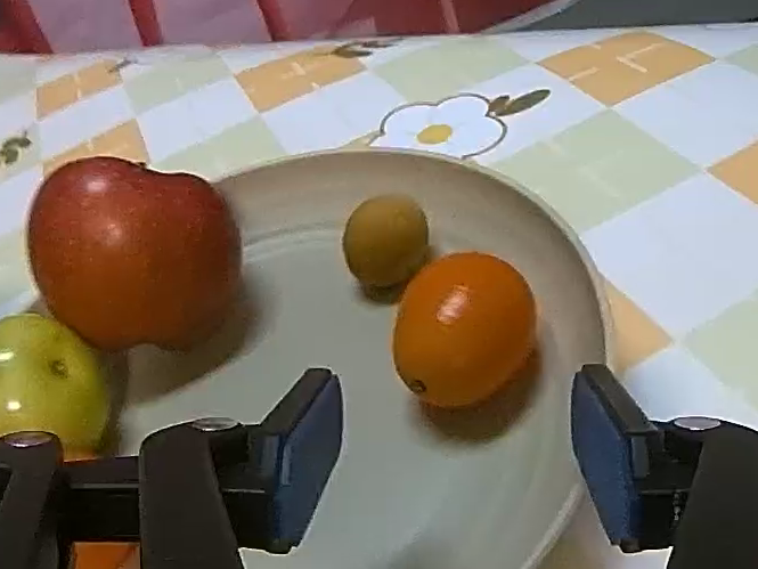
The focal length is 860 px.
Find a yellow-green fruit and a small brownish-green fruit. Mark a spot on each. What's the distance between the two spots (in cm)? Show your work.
Yellow-green fruit: at (35, 382), depth ≈ 20.8 cm
Small brownish-green fruit: at (385, 240), depth ≈ 25.5 cm
Difference across the image ≈ 10.1 cm
Depth difference = 25.5 - 20.8 = 4.7 cm
Distance = √(difference across the image² + depth difference²) = √(10.1² + 4.7²) = 11.1 cm
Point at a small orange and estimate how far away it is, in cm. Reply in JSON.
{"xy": [465, 327], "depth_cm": 20.8}
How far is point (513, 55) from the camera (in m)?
0.38
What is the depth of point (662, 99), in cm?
32.3
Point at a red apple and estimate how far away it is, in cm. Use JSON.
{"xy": [132, 251], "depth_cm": 23.2}
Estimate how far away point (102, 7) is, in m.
0.82
